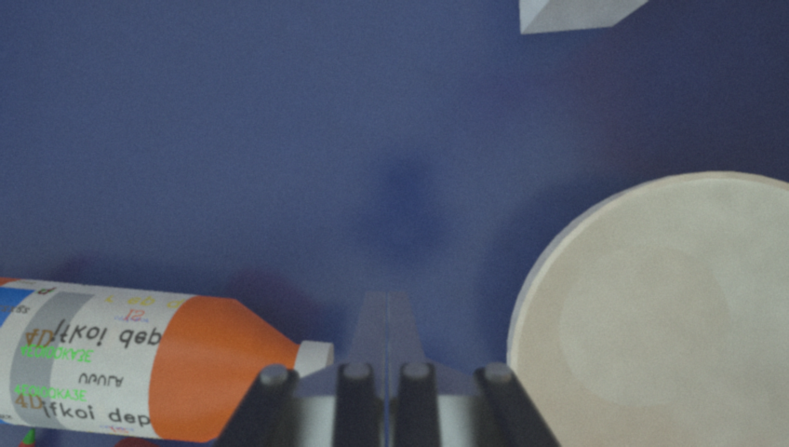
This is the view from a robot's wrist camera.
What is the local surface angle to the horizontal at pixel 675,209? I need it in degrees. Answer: 44
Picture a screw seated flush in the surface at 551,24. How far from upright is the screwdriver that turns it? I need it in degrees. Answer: 90
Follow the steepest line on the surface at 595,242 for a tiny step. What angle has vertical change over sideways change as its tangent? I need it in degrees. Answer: 37
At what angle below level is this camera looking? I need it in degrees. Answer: 83
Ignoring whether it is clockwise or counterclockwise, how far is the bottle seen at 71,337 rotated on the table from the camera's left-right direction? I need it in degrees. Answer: 5
